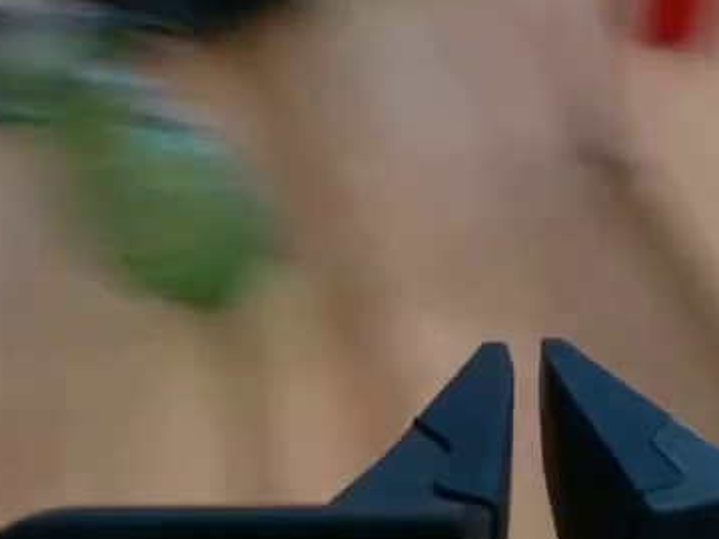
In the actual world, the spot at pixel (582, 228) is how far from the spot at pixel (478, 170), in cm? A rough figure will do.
7 cm.
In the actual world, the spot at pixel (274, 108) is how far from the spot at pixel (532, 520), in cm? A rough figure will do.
29 cm.
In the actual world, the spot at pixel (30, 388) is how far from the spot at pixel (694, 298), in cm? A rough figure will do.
32 cm.
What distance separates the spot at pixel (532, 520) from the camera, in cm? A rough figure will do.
24 cm.
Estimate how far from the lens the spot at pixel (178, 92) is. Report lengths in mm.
452 mm.
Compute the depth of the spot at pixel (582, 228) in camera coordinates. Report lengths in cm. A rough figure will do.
30 cm.
